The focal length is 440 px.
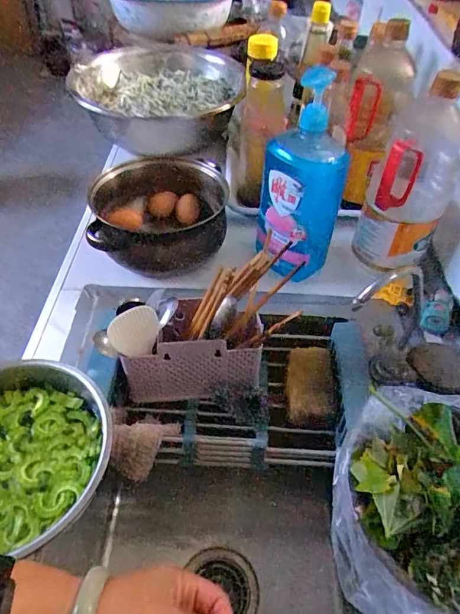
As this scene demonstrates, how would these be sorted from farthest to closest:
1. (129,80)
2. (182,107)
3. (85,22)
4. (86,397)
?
(85,22)
(129,80)
(182,107)
(86,397)

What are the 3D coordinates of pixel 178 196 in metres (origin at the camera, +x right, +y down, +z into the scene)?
(-0.088, -0.191, 0.766)

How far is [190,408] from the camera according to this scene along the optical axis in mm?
630

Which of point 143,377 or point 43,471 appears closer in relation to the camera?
point 43,471

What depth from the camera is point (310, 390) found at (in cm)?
62.3

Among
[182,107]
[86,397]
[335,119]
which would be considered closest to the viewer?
[86,397]

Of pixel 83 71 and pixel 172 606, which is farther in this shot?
pixel 83 71

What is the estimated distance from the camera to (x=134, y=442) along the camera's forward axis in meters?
0.52

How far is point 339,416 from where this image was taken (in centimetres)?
59.8

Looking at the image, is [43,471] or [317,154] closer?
[43,471]

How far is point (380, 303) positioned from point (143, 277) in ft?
1.21

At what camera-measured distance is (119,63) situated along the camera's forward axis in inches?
39.80

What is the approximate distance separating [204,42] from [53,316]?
0.85 metres

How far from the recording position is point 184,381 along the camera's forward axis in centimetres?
60.3

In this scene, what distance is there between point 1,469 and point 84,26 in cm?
131.9

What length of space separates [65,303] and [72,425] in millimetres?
247

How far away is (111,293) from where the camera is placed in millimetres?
679

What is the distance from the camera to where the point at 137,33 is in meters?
1.15

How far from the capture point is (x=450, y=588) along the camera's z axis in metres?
0.39

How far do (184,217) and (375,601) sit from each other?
1.998 ft

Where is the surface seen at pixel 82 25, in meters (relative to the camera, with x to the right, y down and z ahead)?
(-0.437, -0.835, 1.315)

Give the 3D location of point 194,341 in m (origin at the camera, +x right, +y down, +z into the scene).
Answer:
(-0.043, 0.043, 0.548)

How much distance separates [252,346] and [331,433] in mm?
174
